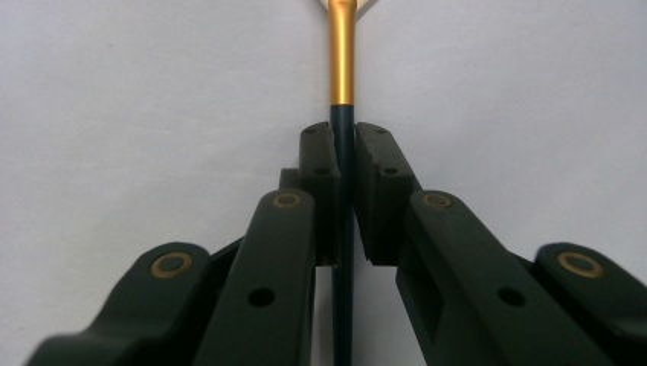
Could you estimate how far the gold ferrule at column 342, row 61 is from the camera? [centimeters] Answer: 9.9
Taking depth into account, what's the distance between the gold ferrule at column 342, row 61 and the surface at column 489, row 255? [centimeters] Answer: 6.7
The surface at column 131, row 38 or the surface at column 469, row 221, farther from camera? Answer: surface at column 131, row 38
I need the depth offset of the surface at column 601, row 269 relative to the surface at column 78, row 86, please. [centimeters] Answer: -4.1
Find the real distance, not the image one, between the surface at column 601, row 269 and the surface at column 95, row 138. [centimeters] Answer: 13.4
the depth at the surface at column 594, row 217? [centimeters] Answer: 11.6
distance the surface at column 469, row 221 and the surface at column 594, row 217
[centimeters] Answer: 7.6
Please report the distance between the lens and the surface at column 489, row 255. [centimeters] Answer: 6.4
